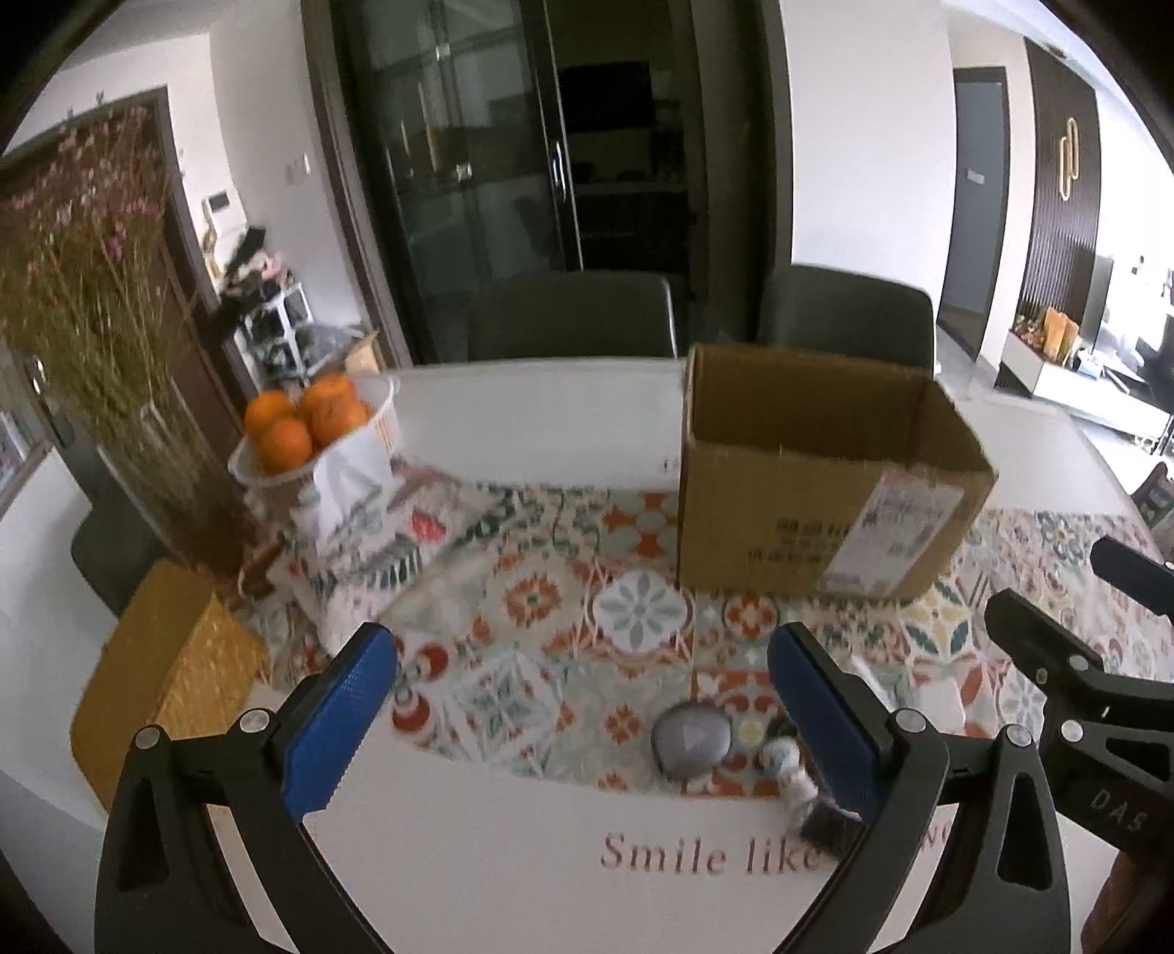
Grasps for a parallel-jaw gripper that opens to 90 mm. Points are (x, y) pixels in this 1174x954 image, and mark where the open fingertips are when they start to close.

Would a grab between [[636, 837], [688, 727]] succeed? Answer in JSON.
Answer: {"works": false, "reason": "finger_hits_object"}

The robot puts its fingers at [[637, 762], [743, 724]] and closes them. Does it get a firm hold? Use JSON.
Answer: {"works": true}

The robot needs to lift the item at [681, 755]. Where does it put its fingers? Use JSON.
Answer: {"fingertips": [[639, 727], [740, 760]]}

